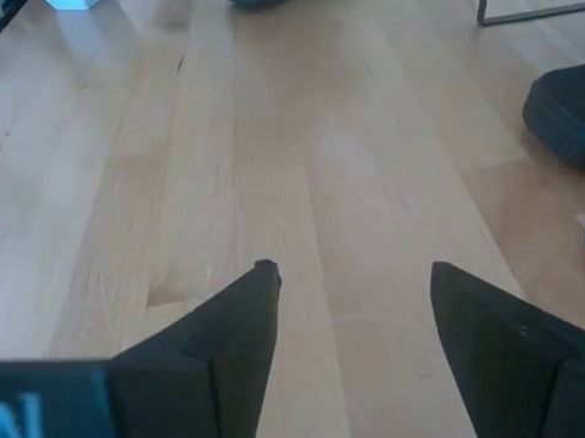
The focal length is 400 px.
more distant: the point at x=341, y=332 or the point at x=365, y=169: the point at x=365, y=169
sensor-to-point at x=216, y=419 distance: 6 cm
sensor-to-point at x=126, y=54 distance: 41 cm
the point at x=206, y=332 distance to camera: 7 cm
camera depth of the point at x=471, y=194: 22 cm
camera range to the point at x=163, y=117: 32 cm
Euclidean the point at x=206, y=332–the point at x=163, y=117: 29 cm
